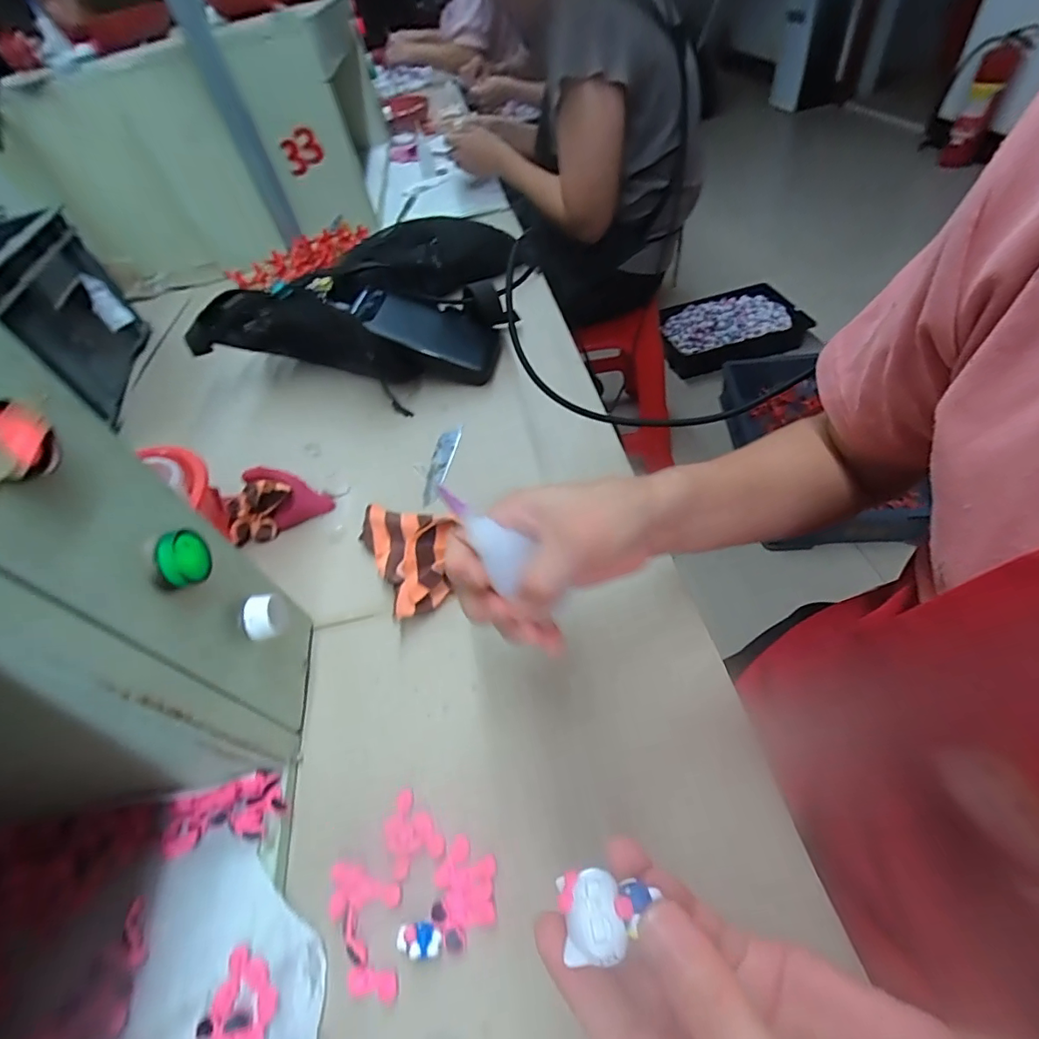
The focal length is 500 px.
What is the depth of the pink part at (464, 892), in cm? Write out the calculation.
Edge pixels: (458, 834), (458, 947)
True size ≈ 5.8 cm
Size in the image = 947 − 834 = 113 px
Distance = focal length × true size ÷ size in the image = 500 × 5.8 ÷ 113 = 25.7 cm
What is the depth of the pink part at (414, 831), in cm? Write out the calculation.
Edge pixels: (398, 795), (439, 859)
True size ≈ 4.2 cm
Size in the image = √((439 − 398)² + (859 − 795)²) = 76 px
Distance = focal length × true size ÷ size in the image = 500 × 4.2 ÷ 76 = 27.6 cm
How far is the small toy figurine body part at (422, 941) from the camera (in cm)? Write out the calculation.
Edge pixels: (396, 941), (443, 941)
True size ≈ 2.3 cm
Size in the image = 443 − 396 = 47 px
Distance = focal length × true size ÷ size in the image = 500 × 2.3 ÷ 47 = 24.5 cm
